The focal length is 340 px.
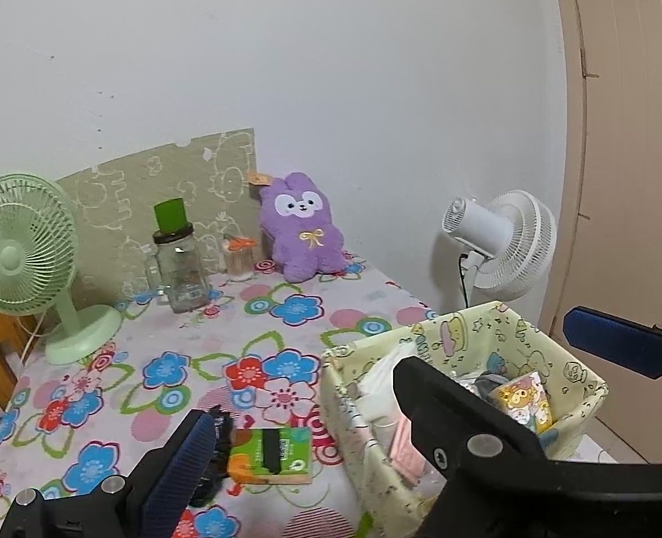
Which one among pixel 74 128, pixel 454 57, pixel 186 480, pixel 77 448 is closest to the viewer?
pixel 186 480

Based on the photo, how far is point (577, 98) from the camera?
0.834 metres

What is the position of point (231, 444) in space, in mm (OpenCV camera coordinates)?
(-96, 162, 283)

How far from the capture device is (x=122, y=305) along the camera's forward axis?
60.7 centimetres

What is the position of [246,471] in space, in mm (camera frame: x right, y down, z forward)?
(-73, 167, 245)

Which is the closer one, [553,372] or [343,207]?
[553,372]

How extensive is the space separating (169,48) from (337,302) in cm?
57.8

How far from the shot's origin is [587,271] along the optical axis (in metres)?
0.981

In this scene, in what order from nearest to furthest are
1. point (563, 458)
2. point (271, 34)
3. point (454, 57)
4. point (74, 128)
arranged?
point (563, 458) < point (74, 128) < point (271, 34) < point (454, 57)

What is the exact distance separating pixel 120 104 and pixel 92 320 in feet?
1.328

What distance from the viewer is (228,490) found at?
249 millimetres

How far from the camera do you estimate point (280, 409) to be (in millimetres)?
341

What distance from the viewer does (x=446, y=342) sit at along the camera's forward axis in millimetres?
307

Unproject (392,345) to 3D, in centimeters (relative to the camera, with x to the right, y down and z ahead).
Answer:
(5.3, 6.5, 28.4)

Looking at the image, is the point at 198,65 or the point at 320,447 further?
the point at 198,65

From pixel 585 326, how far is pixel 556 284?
1264 millimetres

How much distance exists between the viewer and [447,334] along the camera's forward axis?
1.000 feet

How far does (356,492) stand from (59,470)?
0.337 m

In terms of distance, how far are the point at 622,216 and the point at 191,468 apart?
1239mm

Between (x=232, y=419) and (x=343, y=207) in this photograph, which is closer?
(x=232, y=419)

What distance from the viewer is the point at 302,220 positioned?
2.031 ft

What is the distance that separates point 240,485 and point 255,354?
19.7 cm

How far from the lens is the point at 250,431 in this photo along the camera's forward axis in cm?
28.6
